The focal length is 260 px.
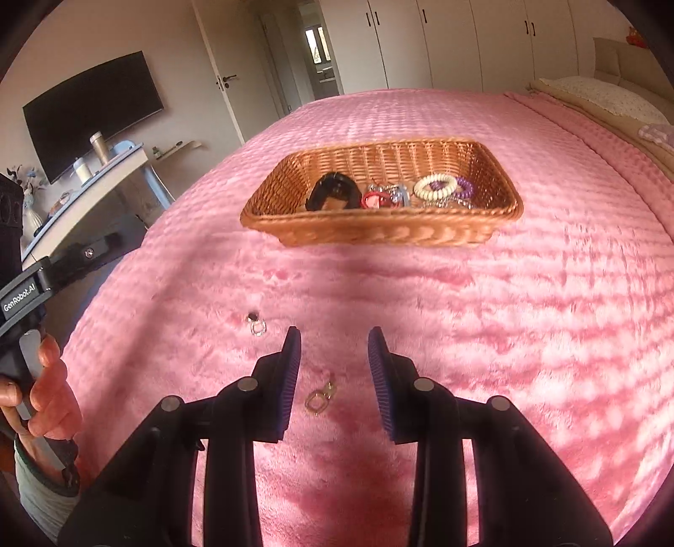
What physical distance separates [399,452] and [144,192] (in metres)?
1.85

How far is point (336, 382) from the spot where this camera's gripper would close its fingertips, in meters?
0.07

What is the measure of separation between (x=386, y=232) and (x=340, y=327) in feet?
0.34

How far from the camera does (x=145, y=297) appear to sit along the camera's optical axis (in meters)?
0.30

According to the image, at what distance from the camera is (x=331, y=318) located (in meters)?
0.22

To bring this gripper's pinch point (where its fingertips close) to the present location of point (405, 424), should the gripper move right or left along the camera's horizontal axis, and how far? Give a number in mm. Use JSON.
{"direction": "right", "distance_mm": 19}

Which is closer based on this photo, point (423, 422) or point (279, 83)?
point (423, 422)

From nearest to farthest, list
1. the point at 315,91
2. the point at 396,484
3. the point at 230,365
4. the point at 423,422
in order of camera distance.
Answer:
the point at 423,422 < the point at 396,484 < the point at 230,365 < the point at 315,91

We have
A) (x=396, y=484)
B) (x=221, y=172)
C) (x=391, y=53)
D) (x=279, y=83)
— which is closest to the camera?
(x=396, y=484)

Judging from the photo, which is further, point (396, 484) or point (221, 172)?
point (221, 172)

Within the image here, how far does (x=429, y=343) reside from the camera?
0.604ft

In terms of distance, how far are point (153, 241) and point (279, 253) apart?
327 millimetres

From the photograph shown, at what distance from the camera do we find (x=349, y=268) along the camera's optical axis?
0.26 metres

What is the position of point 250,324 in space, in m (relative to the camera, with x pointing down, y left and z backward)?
(0.047, 0.080, -0.233)

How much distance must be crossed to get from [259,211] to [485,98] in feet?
3.75

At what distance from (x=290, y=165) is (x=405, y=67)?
6.141 ft

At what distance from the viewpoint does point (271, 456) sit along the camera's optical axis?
0.14m

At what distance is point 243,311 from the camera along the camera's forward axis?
0.25 m

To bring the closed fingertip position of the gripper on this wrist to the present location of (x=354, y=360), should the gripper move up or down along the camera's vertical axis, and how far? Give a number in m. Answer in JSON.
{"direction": "down", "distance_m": 0.029}

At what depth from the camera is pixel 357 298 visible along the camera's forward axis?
22.9 cm

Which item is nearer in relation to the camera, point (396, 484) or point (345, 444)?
point (396, 484)

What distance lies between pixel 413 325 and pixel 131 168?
48.01 inches

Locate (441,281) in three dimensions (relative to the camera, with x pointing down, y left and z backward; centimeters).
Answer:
(0.7, -9.6, -22.2)

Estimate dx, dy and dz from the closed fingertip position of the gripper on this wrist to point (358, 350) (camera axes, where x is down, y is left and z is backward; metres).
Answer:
(0.022, -0.016, -0.064)

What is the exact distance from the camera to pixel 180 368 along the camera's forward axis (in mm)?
208

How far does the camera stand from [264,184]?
12.16 inches

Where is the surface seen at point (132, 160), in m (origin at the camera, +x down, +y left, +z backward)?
(-0.491, 0.881, -0.782)
